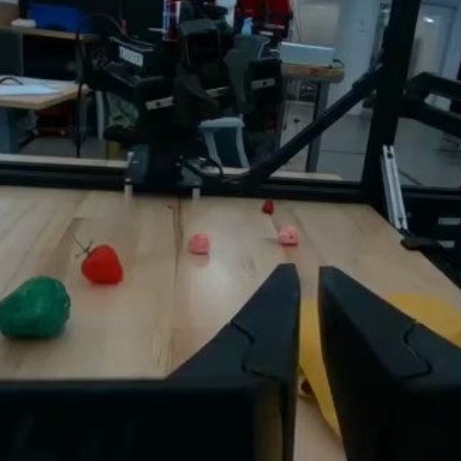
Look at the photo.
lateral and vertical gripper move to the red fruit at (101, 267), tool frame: Left by 0.179 meters, down by 0.158 meters
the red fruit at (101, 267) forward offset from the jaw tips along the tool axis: 0.319 meters
